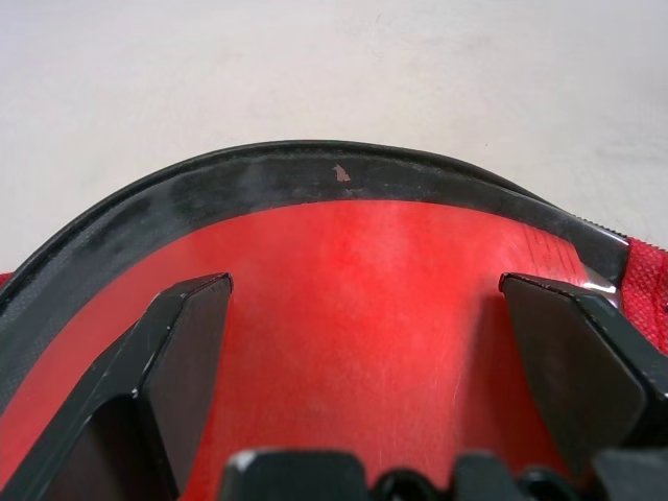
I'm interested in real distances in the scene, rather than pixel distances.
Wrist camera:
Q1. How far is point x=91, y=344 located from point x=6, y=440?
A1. Somewhere around 0.025 m.

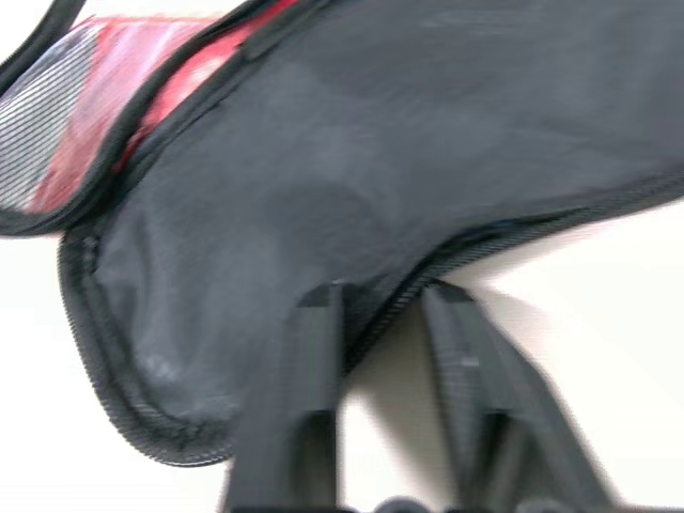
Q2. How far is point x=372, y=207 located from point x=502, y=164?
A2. Somewhere around 0.033 m.

